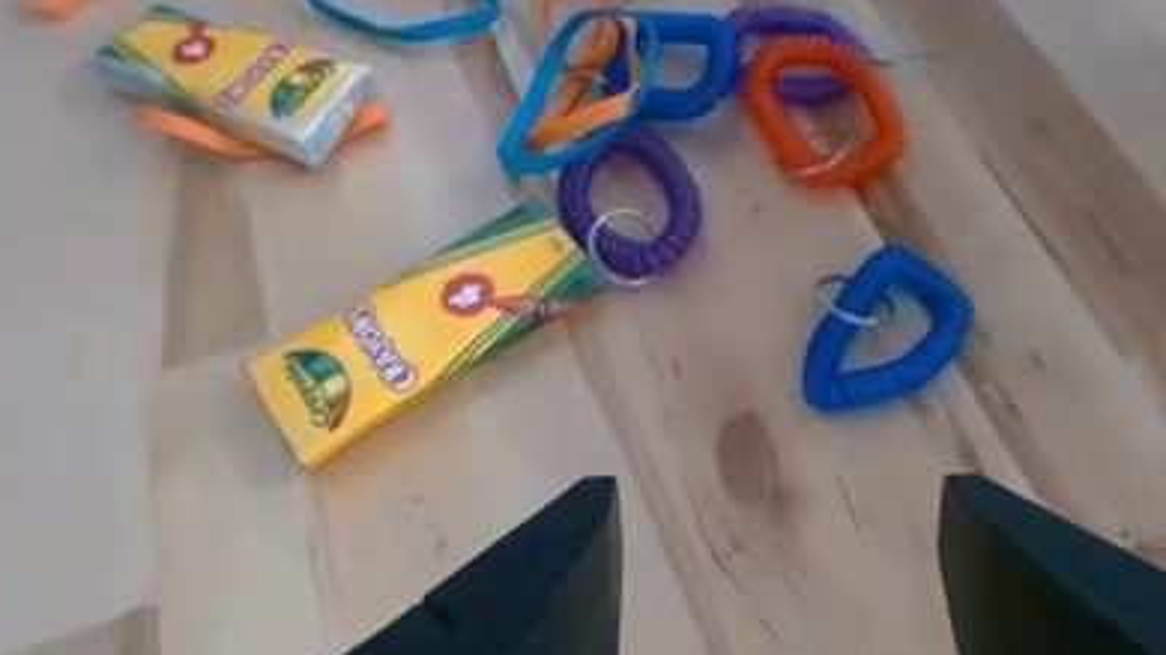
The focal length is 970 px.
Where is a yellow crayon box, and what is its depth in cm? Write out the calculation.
Position in the image: (345, 375)
Edges: (276, 418), (569, 238)
Size in pixels = sqrt((569 - 276)^2 + (418 - 238)^2) = 344 px
Real size ≈ 9.5 cm
Distance from the camera = focal length * real size / size in pixels = 970 * 9.5 / 344 = 26.8 cm
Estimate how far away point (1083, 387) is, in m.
0.269
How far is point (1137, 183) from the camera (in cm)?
30.6
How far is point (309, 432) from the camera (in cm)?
25.6
